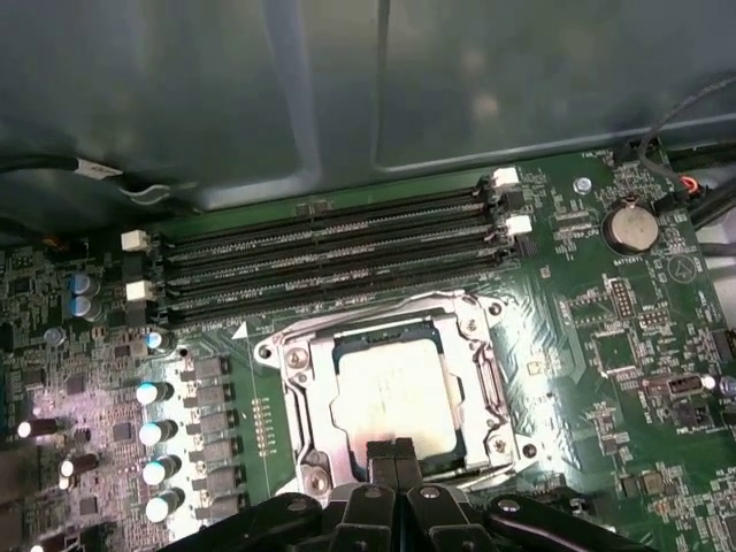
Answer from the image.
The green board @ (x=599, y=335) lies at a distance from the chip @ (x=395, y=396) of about 89 mm.
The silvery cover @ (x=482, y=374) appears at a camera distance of 177 mm.
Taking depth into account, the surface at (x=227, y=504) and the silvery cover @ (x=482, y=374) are 106 mm apart.
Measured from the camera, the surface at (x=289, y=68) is 122 mm away.
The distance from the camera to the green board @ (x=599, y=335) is 187 mm.
